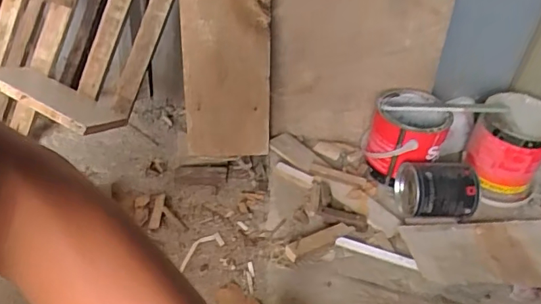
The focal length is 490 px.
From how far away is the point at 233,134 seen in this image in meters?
1.074

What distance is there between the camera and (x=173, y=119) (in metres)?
1.245

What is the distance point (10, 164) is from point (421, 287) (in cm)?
77.0

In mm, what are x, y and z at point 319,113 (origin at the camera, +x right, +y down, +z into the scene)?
(114, -90, 1146)

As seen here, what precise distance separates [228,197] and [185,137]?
17.3 centimetres

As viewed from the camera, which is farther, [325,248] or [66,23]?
[66,23]

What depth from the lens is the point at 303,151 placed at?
112.3 cm

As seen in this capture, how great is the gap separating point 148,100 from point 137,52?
27.9 centimetres

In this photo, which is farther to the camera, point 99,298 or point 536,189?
point 536,189

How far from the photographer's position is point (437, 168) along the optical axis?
3.221ft

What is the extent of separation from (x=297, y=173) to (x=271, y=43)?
0.960 ft

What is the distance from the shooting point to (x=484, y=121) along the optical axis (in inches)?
40.33

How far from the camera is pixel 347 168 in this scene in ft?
3.583

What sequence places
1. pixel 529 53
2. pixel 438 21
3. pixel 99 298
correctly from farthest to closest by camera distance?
1. pixel 529 53
2. pixel 438 21
3. pixel 99 298

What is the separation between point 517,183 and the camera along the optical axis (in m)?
1.077

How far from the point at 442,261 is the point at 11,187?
80.9 cm

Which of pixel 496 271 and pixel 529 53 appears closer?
pixel 496 271

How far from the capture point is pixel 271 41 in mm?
1091

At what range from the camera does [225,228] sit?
3.230 feet

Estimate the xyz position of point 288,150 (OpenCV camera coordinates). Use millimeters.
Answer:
(41, -5, 1142)

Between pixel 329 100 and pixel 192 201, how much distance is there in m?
0.382

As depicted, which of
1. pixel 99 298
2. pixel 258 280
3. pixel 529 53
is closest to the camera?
pixel 99 298

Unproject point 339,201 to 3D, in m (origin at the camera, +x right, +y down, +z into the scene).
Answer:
(0.138, 0.100, 0.994)
